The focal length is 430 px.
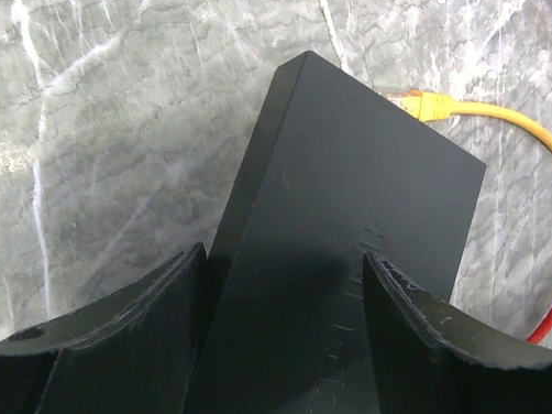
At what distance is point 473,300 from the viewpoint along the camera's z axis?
0.22m

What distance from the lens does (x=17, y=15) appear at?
131mm

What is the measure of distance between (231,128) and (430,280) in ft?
0.32

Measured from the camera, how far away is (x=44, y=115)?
5.29 inches

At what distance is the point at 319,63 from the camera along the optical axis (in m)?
0.14

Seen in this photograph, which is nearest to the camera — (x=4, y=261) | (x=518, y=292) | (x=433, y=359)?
(x=433, y=359)

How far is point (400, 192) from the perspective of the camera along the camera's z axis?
0.525 ft

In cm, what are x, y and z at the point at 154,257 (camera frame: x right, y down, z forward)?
(-4.1, 1.7, 15.0)

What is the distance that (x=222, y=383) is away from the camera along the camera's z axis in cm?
13.3

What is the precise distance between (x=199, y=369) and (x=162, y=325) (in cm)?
3.2

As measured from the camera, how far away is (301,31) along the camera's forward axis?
172 mm

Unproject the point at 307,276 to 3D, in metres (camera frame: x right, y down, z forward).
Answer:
(0.011, 0.023, 0.144)

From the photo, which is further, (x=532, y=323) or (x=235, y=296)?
(x=532, y=323)

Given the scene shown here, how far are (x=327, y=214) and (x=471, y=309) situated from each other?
0.12 m

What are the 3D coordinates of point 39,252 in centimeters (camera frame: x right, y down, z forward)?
(-7.2, 1.4, 13.5)

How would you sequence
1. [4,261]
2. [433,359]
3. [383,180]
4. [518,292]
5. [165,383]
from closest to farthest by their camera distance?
[433,359]
[165,383]
[4,261]
[383,180]
[518,292]

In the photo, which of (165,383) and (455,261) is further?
(455,261)

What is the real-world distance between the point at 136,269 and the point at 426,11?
0.568 feet

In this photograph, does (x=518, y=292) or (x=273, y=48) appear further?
(x=518, y=292)

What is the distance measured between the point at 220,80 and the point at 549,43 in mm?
208

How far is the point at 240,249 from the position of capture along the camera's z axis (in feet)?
0.44

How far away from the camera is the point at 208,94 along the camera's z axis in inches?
6.15

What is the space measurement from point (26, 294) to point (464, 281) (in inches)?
7.59
